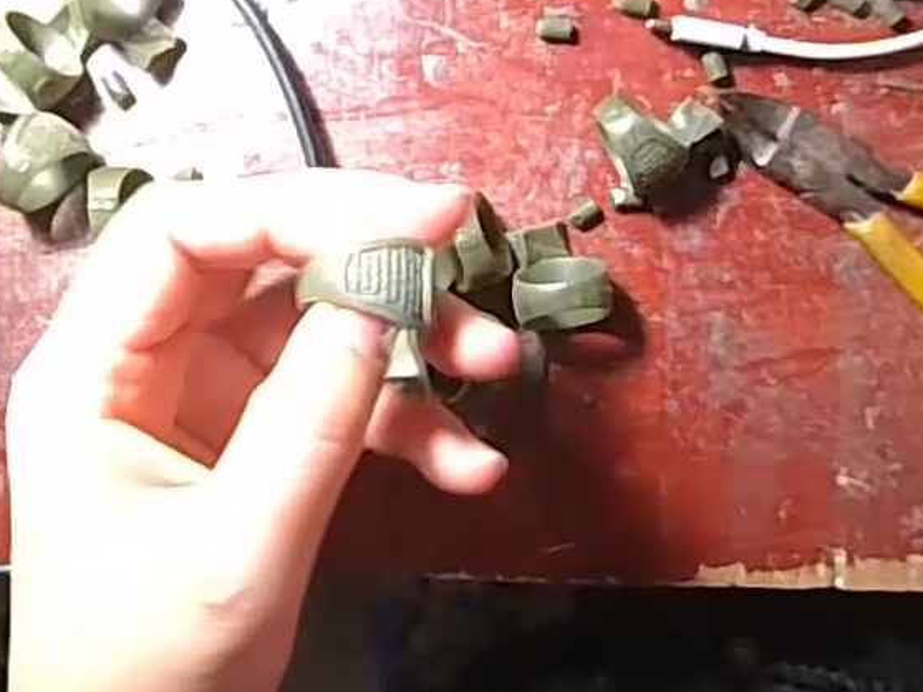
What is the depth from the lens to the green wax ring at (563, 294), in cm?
26.4
